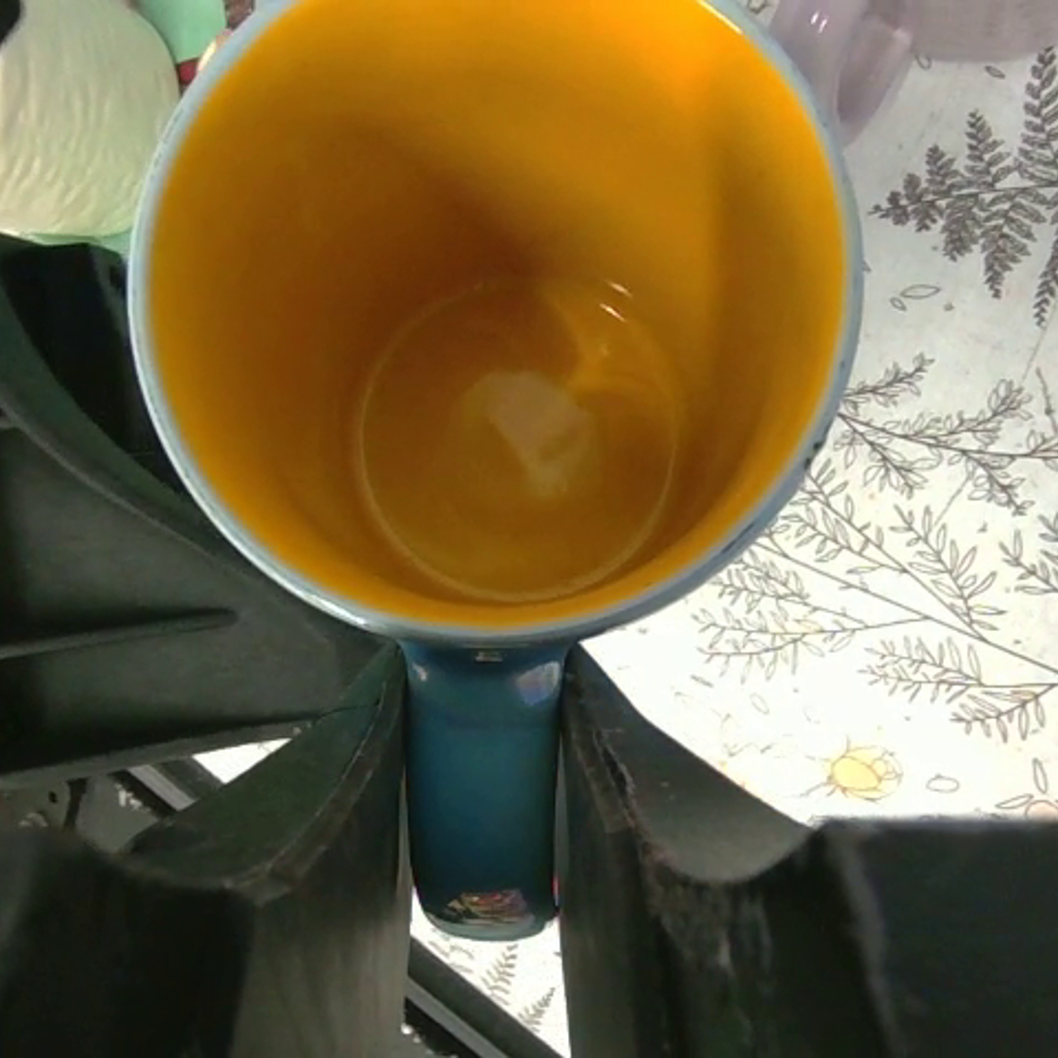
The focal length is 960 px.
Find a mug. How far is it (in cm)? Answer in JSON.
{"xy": [497, 263], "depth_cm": 15.9}
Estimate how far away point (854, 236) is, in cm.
10.5
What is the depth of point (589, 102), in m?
0.130
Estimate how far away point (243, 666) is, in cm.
17.9
